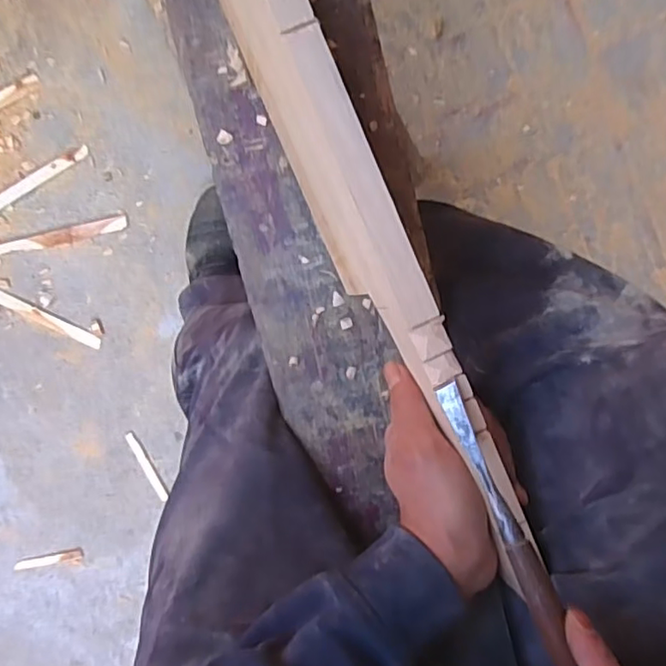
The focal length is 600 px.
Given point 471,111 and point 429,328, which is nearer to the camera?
point 429,328

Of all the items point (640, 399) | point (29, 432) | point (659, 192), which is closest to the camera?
point (640, 399)

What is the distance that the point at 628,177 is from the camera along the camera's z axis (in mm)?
975

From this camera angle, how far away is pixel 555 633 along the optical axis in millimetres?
286

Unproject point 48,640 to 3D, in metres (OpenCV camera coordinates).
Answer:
(-0.559, 0.608, 1.156)

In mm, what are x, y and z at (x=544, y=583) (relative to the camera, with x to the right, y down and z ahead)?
(109, 129, 294)

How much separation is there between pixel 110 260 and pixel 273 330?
0.687 m

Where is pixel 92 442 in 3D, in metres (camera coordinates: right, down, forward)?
(-0.432, 0.201, 1.087)

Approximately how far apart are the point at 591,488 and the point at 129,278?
2.989 feet

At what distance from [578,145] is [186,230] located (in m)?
0.655

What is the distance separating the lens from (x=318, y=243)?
473mm

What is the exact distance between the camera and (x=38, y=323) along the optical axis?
108.5 centimetres

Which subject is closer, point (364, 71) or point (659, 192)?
point (364, 71)

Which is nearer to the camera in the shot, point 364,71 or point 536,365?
point 536,365

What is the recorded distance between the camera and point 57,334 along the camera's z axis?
3.525ft

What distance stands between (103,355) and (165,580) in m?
0.716

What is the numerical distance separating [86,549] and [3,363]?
371 mm

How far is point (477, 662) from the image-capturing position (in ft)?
1.224

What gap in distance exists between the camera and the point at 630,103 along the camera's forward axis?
0.973 m

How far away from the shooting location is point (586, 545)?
0.324m

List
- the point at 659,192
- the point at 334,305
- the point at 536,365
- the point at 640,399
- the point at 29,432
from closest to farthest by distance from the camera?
the point at 640,399
the point at 536,365
the point at 334,305
the point at 659,192
the point at 29,432

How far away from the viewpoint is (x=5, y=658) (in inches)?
45.81

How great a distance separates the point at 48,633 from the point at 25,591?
0.322 feet
